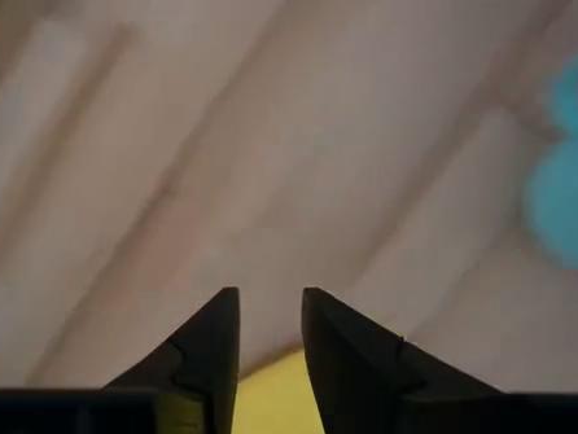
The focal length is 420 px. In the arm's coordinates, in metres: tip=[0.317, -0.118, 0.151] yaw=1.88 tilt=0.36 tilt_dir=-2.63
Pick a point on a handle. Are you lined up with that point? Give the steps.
Handle: at (577, 121)
Spot straight below the gripper: (269, 268)
Error right in the image ≈ 0.182 m
Error up in the image ≈ 0.088 m
Image right, in the arm's axes = (cos(yaw), sin(yaw)) = (cos(1.88), sin(1.88)) = (-0.304, 0.953)
Image up, in the arm's axes = (-sin(yaw), cos(yaw)) = (-0.953, -0.304)
Move = error right × image right + error up × image up = 0.182 × (-0.304, 0.953) + 0.088 × (-0.953, -0.304) = (-0.139, 0.147) m
Target = tip + move = (0.317, -0.118) + (-0.139, 0.147) = (0.178, 0.029) m
Distance to move = √((-0.139)² + 0.147²) = 0.202 m
Lined up (within 0.02 m)? 0.202 ≥ 0.02, so no
